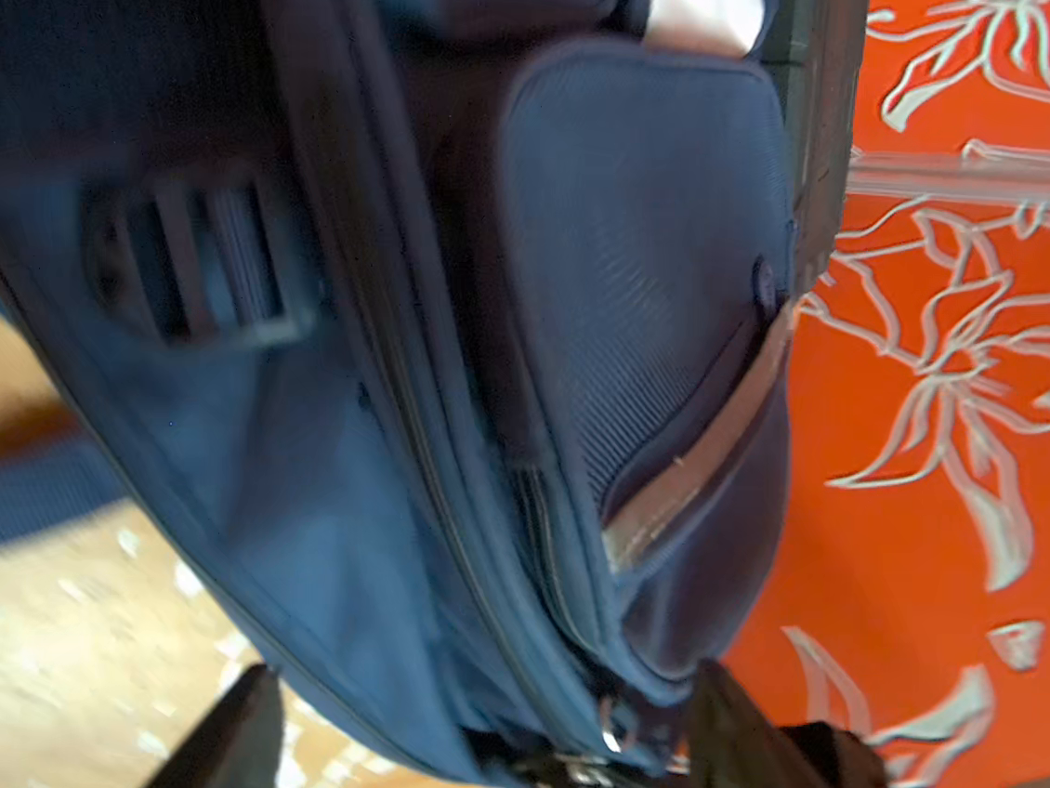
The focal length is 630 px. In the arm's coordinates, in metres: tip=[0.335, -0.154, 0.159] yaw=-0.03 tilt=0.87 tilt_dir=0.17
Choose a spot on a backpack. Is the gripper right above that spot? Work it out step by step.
Backpack: at (327, 93)
Spot straight below the gripper: (101, 422)
Error right in the image ≈ 0.015 m
Error up in the image ≈ 0.081 m
Image right, in the arm's axes = (cos(yaw), sin(yaw)) = (cos(-0.03), sin(-0.03)) = (1.000, -0.030)
Image up, in the arm's axes = (-sin(yaw), cos(yaw)) = (0.030, 1.000)
Move = error right · image right + error up · image up = 0.015 · (1.000, -0.030) + 0.081 · (0.030, 1.000) = (0.017, 0.081) m
New position = tip + move = (0.335, -0.154) + (0.017, 0.081) = (0.352, -0.073) m
Distance to move = √(0.017² + 0.081²) = 0.083 m
Lined up (within 0.02 m)? 0.083 ≥ 0.02, so no
